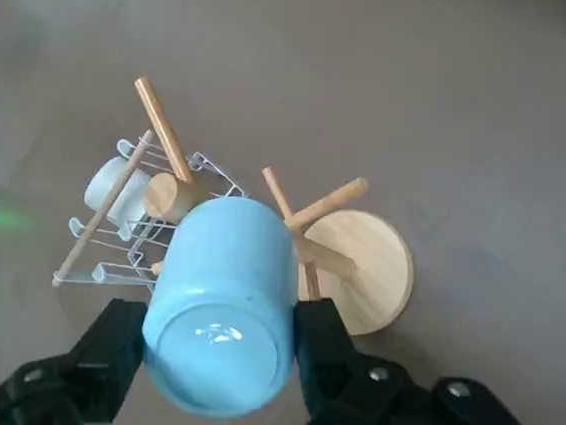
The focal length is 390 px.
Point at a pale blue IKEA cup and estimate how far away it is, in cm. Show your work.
Pixel: (217, 329)
Edges: (151, 303), (292, 311)
Size in pixels = √((292 − 151)² + (311 − 303)²) = 141 px
Physical size ≈ 4.6 cm
Depth = focal length × physical size ÷ size in pixels = 390 × 4.6 ÷ 141 = 12.7 cm
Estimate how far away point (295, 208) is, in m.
0.55
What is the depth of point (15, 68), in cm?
116.3
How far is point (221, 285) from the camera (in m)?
0.12
